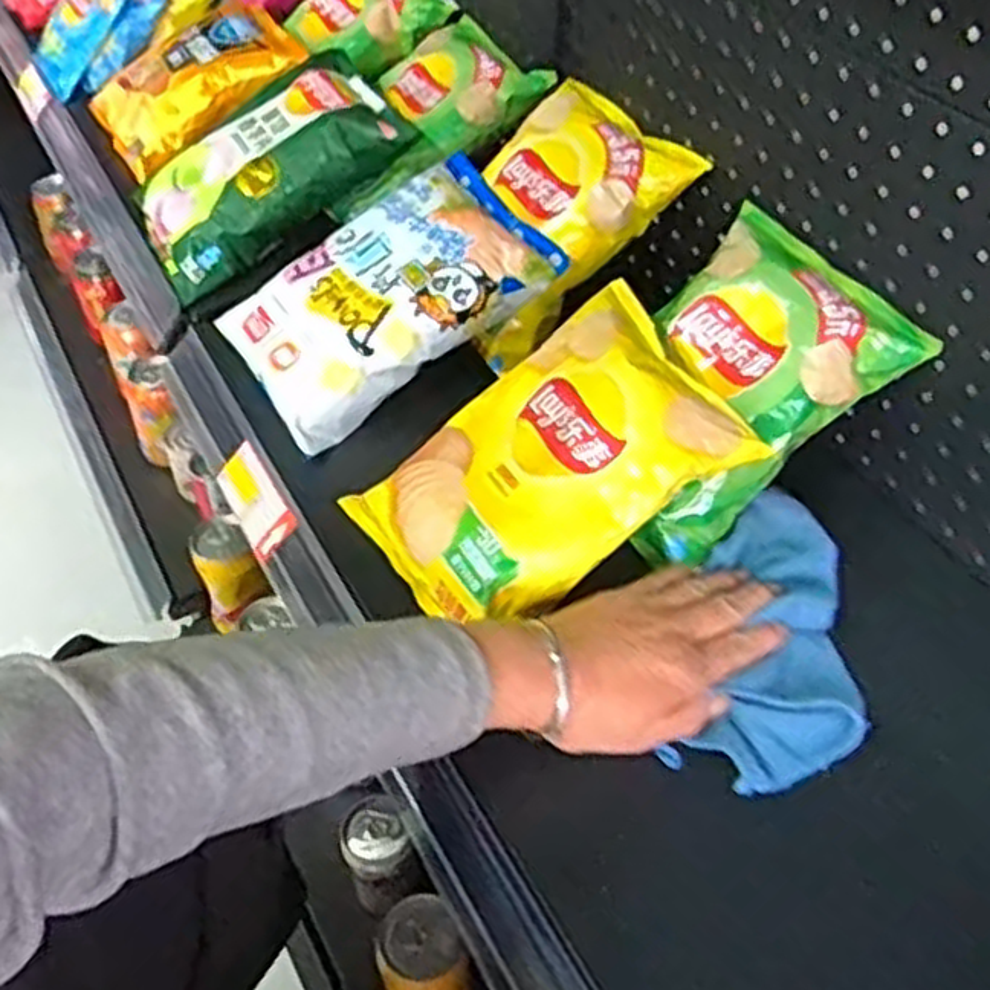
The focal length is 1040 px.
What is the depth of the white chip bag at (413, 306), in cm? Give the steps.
Edge pixels: (264, 390), (508, 209)
Actual size ≈ 22.1 cm
Size in the image = √((508 − 264)² + (390 − 209)²) = 304 px
Depth = focal length × actual size / size in the image = 1040 × 22.1 / 304 = 75.6 cm
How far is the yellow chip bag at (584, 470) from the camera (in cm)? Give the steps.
Edge pixels: (422, 610), (702, 384)
Actual size ≈ 21.7 cm
Size in the image = √((702 − 422)² + (610 − 384)²) = 360 px
Depth = focal length × actual size / size in the image = 1040 × 21.7 / 360 = 62.7 cm
